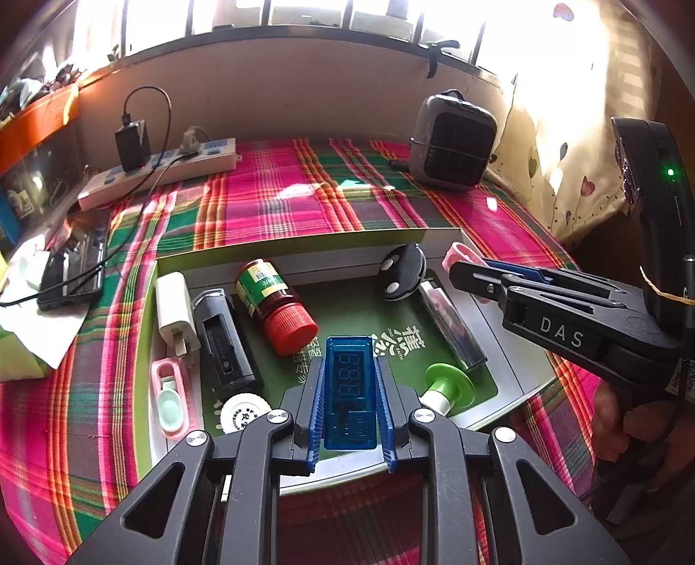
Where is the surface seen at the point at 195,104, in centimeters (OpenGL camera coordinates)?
(-26.5, 33.5, -32.3)

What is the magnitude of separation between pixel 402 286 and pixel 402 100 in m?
0.442

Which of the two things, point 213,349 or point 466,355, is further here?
point 466,355

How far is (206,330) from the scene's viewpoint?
0.135 meters

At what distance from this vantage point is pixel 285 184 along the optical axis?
29.3 cm

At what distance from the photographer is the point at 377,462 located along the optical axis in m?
0.124

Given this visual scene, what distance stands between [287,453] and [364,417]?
0.147 feet

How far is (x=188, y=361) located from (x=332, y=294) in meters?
0.108

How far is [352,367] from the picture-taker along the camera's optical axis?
0.374 feet

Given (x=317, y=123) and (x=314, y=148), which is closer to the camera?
(x=314, y=148)

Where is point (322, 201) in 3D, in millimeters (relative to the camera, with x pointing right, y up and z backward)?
(-26, 101, -274)

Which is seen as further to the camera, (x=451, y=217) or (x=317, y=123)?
(x=317, y=123)

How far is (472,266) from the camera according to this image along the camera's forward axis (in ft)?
0.489

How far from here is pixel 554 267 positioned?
10.94 inches

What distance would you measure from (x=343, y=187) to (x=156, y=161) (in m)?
0.271

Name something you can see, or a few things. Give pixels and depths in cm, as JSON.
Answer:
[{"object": "silver lighter", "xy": [452, 324], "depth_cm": 17.7}, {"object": "blue translucent USB meter", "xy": [350, 393], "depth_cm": 10.8}, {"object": "white round cap", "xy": [243, 413], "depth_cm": 11.3}, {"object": "green-topped spool", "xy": [448, 385], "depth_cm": 13.2}, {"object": "white plug adapter", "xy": [176, 315], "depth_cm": 12.5}, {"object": "pink case", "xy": [170, 400], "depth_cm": 10.5}]

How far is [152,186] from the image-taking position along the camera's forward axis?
263 millimetres

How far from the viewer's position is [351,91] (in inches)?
15.08
